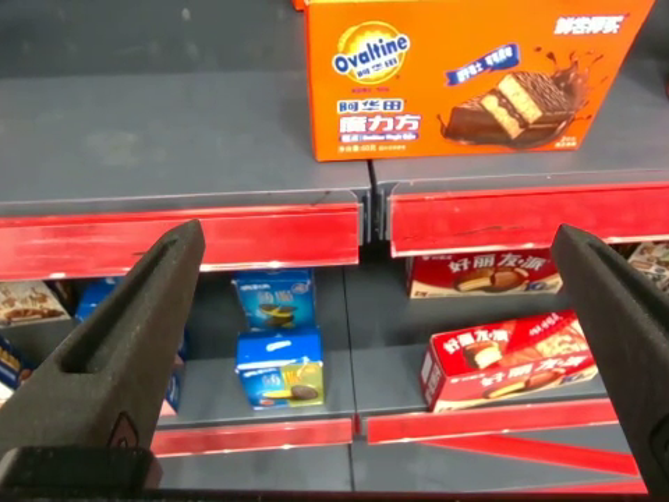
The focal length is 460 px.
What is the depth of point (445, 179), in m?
0.30
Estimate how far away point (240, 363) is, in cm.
46.6
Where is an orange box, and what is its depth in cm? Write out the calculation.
Position in the image: (464, 77)
Endpoints: (310, 80), (612, 80)
Size in the image = 612 − 310 = 302 px
True size ≈ 17.4 cm
Depth = focal length × true size ÷ size in the image = 460 × 17.4 ÷ 302 = 26.5 cm
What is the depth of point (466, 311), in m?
0.65
